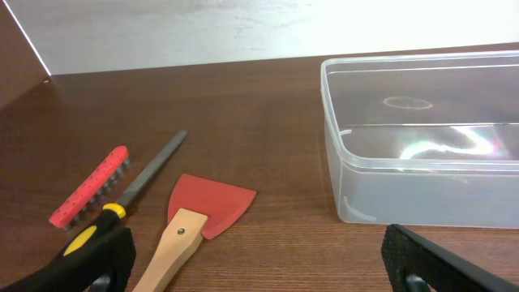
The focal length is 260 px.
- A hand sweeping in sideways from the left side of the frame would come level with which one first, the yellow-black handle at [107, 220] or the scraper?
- the yellow-black handle
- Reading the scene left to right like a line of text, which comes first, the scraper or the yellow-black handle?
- the yellow-black handle
